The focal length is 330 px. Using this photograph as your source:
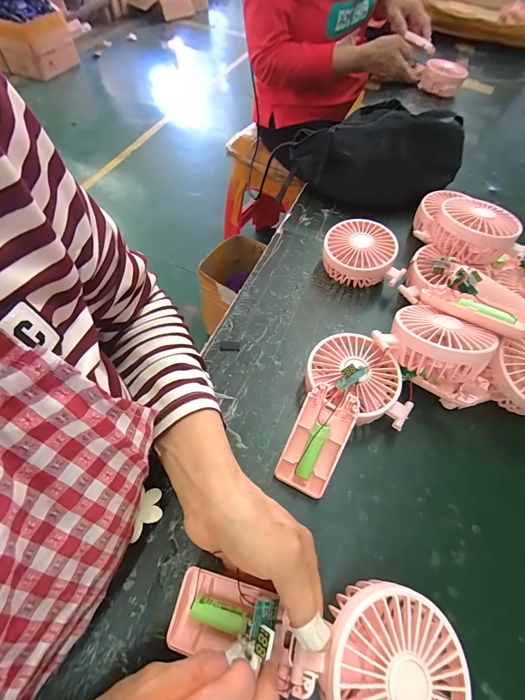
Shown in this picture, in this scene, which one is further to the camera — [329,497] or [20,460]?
[329,497]

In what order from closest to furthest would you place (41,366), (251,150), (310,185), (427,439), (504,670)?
(41,366) < (504,670) < (427,439) < (310,185) < (251,150)

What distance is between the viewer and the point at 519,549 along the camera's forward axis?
0.27m

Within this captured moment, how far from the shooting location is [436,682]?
19.0 centimetres

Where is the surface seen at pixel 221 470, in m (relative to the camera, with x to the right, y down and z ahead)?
(-0.027, 0.079, 0.212)

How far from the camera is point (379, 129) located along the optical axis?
1.524 ft

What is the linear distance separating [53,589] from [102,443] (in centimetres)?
7.6

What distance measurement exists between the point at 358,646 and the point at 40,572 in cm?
19.8

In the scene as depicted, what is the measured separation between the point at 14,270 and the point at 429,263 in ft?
1.28

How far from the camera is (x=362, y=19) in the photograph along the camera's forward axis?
0.75 metres

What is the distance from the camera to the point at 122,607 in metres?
0.25

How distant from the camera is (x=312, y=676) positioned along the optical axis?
18.8cm

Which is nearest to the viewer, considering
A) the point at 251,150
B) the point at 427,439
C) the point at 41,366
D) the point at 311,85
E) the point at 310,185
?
the point at 41,366

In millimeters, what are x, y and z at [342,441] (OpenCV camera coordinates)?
(69, 79, 279)

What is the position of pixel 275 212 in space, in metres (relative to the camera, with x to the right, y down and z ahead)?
(0.054, -0.575, 1.362)

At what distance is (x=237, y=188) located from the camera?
43.43 inches

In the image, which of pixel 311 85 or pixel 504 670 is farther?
pixel 311 85

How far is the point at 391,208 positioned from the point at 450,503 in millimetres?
396

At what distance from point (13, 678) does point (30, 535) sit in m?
0.07

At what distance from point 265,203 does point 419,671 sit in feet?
4.61

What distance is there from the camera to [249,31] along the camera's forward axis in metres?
0.68

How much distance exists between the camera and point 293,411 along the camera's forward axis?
0.33 meters

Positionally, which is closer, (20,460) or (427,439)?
(20,460)
